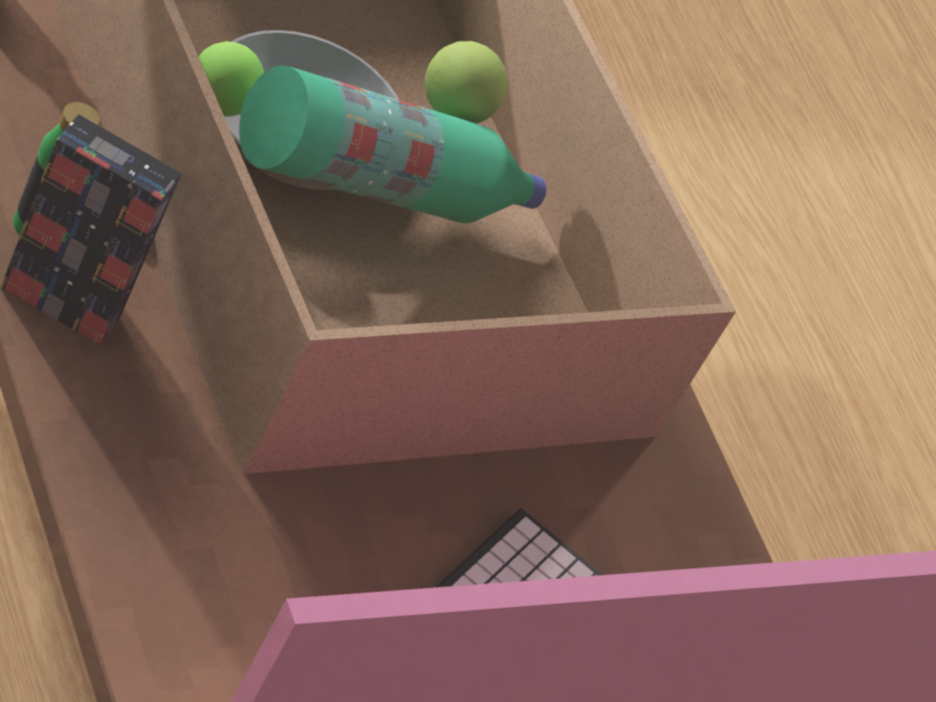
The distance from the camera to the surface at (636, 97) exceeds that to the surface at (590, 205) by 1.34 m.
A straight line from the surface at (456, 49) to the box at (90, 228) would be 0.42 m long.
Relative to the camera, the box at (90, 228) sits at a depth of 2.48 m.
Looking at the surface at (725, 346) and the bottle at (381, 147), what sits nearer the lens is the bottle at (381, 147).
The surface at (428, 195) has a depth from the camera of 2.68 m.
A string stretched from the surface at (127, 59) to the bottle at (381, 147) would measure 0.24 m.
